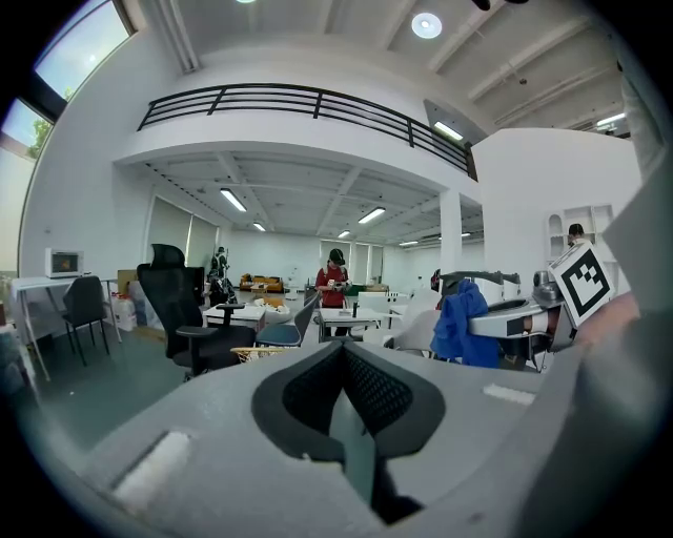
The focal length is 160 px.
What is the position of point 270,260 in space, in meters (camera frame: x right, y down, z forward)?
(-2.223, -0.238, 5.004)

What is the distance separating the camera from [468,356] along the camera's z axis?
0.162 metres

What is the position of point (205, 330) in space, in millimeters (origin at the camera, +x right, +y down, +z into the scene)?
(-679, 325, 645)

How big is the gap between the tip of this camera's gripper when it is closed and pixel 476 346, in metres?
0.192

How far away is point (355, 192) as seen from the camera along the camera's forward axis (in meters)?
3.055

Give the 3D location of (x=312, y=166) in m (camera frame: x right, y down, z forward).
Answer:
(-0.395, -1.565, 2.214)

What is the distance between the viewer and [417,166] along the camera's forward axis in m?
1.834

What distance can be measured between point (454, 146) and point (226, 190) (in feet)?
14.412

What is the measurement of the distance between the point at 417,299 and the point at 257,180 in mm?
3248

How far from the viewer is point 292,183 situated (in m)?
2.785

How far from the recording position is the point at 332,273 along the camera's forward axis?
216.5cm

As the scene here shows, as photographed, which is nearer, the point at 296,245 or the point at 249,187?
the point at 249,187

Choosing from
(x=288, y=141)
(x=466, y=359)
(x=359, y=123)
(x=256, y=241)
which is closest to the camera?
(x=466, y=359)

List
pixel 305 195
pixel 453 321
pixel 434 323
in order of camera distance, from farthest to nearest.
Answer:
pixel 305 195 > pixel 434 323 > pixel 453 321

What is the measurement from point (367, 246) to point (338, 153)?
360.6cm

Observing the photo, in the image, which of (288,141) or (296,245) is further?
(296,245)

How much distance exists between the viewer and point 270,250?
5.003 meters

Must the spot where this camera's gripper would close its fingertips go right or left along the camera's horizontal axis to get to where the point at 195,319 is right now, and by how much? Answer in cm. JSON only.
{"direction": "left", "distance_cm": 108.2}

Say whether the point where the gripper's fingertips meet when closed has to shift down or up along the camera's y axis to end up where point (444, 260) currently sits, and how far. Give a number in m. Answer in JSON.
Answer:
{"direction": "up", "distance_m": 0.163}

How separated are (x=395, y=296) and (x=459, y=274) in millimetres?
2873

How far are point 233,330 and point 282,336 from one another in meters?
0.399

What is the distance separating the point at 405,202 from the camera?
3243 mm

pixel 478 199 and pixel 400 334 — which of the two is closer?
pixel 400 334

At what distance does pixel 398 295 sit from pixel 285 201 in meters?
3.897

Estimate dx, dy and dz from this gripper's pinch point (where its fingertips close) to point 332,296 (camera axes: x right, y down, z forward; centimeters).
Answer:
(-8.4, 35.3, 204.4)

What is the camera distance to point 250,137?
1.309 m

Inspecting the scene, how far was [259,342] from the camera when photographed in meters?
1.071
